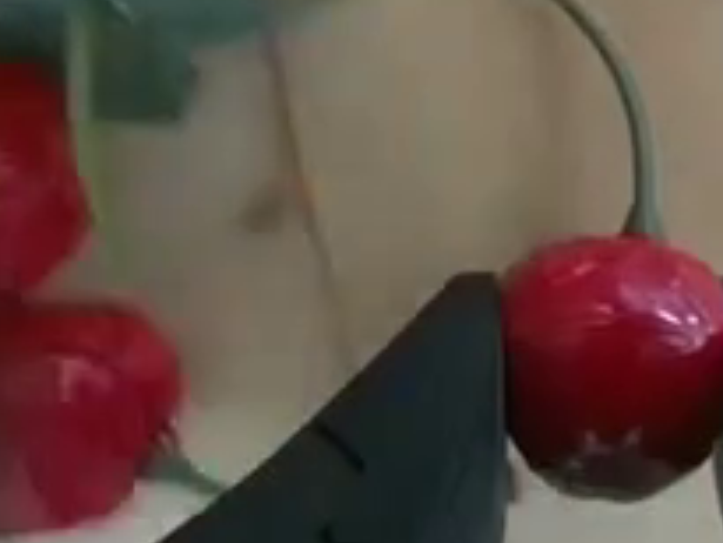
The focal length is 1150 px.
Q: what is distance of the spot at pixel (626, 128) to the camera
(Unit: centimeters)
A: The camera is 11 cm from the spot at pixel (626, 128).
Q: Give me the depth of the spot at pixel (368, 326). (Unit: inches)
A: That's 5 in.
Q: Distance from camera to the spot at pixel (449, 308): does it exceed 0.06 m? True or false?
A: True
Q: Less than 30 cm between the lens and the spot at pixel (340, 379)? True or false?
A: True
